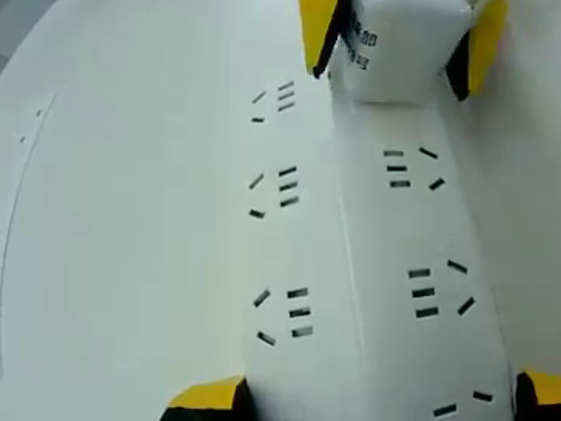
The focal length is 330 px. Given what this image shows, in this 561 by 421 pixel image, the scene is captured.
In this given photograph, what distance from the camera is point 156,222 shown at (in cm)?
17.2

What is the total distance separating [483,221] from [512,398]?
0.078 m

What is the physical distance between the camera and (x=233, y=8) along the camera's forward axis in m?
0.246

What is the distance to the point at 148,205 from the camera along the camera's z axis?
0.587 feet

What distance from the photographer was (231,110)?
188 millimetres

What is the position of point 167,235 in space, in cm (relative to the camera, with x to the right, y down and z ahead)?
(-6.1, 1.2, 16.7)

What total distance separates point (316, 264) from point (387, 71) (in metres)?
0.076

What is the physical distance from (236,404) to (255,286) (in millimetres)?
41

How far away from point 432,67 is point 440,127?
0.027 m

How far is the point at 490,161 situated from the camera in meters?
0.131

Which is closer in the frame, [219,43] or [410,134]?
[410,134]

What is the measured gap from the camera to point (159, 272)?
160mm

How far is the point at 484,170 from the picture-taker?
13.0 cm

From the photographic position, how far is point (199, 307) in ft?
0.479

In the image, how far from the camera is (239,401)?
0.297 feet

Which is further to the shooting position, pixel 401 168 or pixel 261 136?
pixel 261 136

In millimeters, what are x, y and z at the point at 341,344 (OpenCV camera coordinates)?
(16, 39, 89)

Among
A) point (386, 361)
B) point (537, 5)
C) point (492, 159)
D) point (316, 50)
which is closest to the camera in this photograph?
point (386, 361)

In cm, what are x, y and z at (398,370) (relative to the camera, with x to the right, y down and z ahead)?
(3.3, 4.8, 8.4)

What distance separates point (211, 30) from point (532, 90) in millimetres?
239

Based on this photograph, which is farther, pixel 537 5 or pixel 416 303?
pixel 537 5

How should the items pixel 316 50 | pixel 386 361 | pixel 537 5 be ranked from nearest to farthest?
pixel 386 361
pixel 316 50
pixel 537 5

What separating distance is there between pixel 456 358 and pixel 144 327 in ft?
0.473
